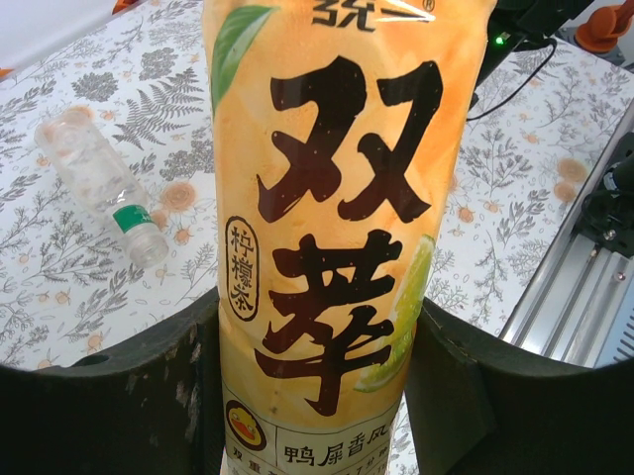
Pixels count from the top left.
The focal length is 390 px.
line length the amber bottle at (337, 248) to the spot at pixel (257, 387) ... 4.4 cm.
distant one of the spot at pixel (587, 215), the spot at pixel (347, 402) ... The spot at pixel (587, 215).
the spot at pixel (104, 282) to the spot at pixel (520, 148) straight line ... 54.3 cm.
distance from the spot at pixel (587, 215) to the spot at pixel (302, 457) ... 50.5 cm.
the amber bottle at (337, 248) distance to camera ... 7.6 cm.
which farther the spot at pixel (522, 21) vs the spot at pixel (520, 148) ... The spot at pixel (520, 148).
